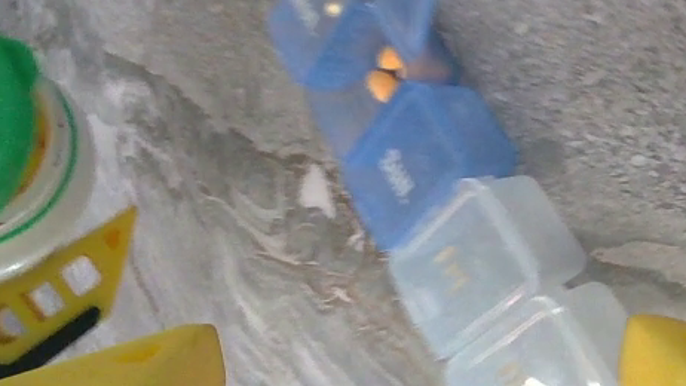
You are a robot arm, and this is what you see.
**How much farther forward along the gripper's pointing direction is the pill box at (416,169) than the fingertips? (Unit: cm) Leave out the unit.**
5.1

